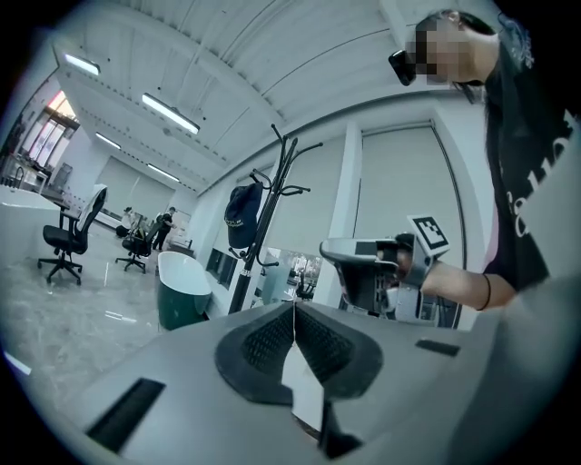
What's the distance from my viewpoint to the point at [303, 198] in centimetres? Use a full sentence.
Measured from the camera, the point at [303, 198] is 139cm away.
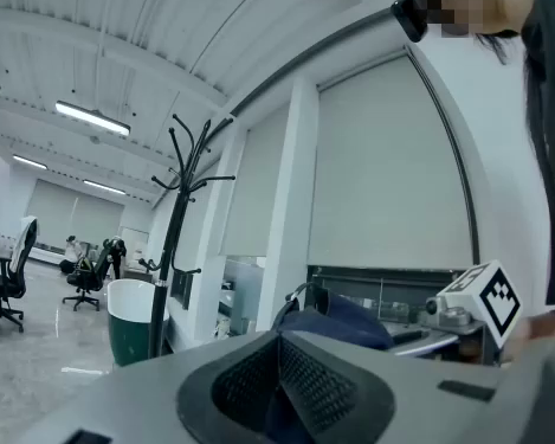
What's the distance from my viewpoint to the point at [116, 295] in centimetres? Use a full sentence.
Measured from the camera, the point at [116, 295] is 150cm away.
